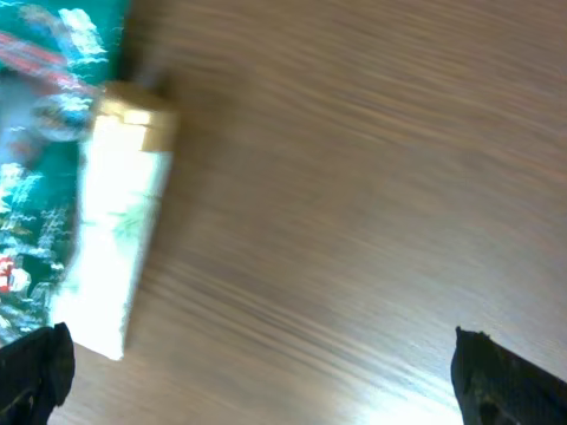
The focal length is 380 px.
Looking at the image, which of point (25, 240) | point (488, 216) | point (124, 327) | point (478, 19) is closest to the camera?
point (478, 19)

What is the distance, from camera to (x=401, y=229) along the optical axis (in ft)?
0.82

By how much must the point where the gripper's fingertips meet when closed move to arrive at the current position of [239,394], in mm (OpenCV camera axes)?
(-28, 110, 206)

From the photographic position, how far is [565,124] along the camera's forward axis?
0.22 m

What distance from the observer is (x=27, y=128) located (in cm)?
24.5

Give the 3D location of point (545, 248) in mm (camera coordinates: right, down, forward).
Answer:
(155, 21, 240)

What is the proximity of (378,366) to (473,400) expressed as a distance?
200mm

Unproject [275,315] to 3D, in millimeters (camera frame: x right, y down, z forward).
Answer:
(-6, 75, 278)

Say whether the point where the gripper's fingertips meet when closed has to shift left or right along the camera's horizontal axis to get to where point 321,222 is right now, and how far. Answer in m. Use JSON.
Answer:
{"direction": "right", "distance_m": 0.033}

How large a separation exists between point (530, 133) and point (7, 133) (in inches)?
12.99

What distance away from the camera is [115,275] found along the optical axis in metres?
0.26

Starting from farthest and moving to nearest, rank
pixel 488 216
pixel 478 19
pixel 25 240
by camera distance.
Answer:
pixel 25 240 > pixel 488 216 > pixel 478 19

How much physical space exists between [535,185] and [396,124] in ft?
0.28

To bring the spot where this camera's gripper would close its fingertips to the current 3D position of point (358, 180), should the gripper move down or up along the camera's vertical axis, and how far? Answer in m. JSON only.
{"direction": "up", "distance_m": 0.055}

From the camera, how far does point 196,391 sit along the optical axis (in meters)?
0.31

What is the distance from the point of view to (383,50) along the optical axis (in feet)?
0.74

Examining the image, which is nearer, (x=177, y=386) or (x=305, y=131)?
(x=305, y=131)

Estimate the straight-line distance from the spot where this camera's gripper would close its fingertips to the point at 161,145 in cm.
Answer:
16.7

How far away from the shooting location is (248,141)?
0.25 metres

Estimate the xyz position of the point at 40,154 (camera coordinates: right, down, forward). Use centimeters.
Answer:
(-16.6, -4.0, 24.9)

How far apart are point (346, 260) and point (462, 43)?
14.4 centimetres

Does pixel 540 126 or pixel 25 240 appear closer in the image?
pixel 540 126

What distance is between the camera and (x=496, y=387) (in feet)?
0.26

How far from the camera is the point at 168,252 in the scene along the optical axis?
0.28 metres

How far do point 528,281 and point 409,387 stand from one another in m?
0.11

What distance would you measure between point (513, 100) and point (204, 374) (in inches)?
11.09

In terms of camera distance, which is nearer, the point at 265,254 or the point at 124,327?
the point at 265,254
